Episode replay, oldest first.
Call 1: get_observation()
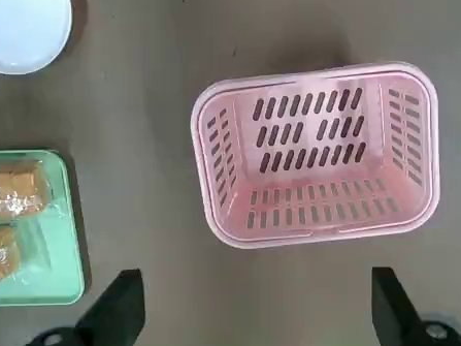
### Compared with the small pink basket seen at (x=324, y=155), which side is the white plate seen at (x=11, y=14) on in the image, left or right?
left

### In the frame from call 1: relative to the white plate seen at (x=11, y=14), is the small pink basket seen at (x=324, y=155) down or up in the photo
down

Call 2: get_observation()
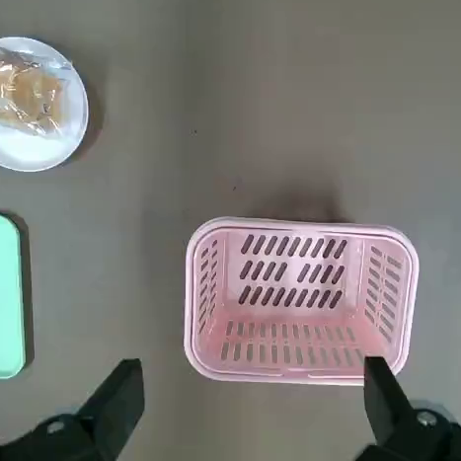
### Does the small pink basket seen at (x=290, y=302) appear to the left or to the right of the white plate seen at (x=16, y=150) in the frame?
right

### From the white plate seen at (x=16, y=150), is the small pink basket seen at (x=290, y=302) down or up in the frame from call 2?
down

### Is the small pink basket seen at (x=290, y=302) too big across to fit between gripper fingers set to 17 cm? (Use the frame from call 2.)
yes

